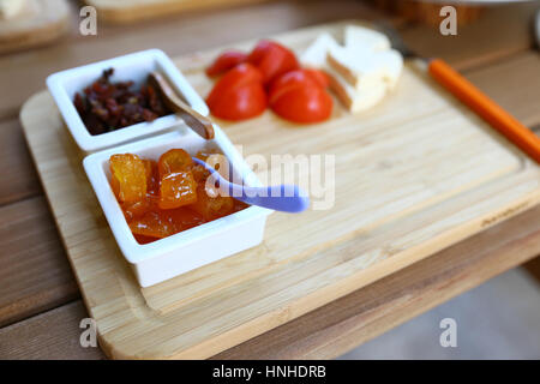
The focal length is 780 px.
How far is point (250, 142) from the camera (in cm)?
42.9
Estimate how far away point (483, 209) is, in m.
0.405
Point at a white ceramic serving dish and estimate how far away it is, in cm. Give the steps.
Pixel: (185, 241)
Edges: (84, 167), (257, 244)
Size in pixels = √((257 − 84)² + (244 − 167)²) = 189 px
True size ≈ 8.5 cm
Distance from the camera = focal length × true size ÷ size in pixels = 780 × 8.5 ÷ 189 = 35.1 cm
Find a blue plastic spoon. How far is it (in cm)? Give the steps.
Pixel: (262, 193)
Edges: (193, 160), (309, 205)
Size in pixels = √((309 − 193)² + (205 − 160)²) = 124 px
True size ≈ 5.5 cm
Distance from the camera = focal length × true size ÷ size in pixels = 780 × 5.5 ÷ 124 = 34.6 cm
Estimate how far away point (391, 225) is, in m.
0.395
